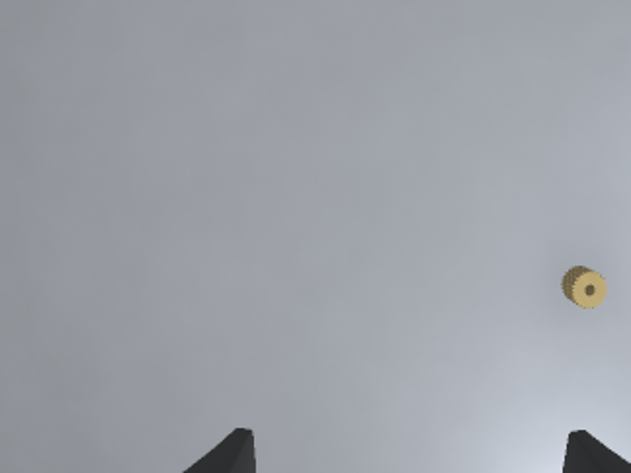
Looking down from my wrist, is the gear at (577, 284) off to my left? nope
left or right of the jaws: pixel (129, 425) left
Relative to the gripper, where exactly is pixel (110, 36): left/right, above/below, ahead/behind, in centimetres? left: 16.5, then up: 16.9, then forward: 14.7
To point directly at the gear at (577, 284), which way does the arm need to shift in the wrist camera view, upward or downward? up
